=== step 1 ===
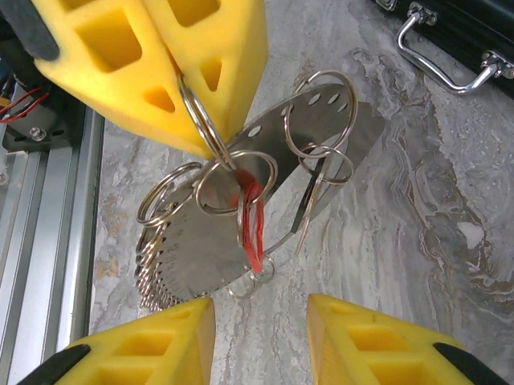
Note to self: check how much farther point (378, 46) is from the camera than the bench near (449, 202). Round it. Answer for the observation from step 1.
Something like 9 centimetres.
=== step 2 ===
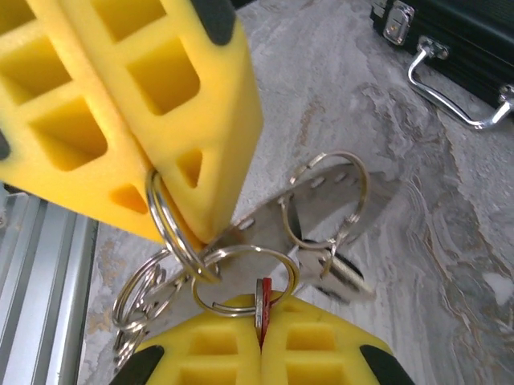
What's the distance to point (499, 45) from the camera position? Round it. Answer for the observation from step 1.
28 centimetres or so.
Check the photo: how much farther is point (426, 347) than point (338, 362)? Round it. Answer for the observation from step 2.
I'd say 14 centimetres.
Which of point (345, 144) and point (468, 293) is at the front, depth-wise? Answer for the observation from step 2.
Pretty sure it's point (468, 293).
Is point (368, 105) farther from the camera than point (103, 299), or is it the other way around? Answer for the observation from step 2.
Point (368, 105), I'd say.
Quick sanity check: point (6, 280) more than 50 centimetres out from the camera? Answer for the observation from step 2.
no
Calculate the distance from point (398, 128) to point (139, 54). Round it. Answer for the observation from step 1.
I'd say 27 centimetres.
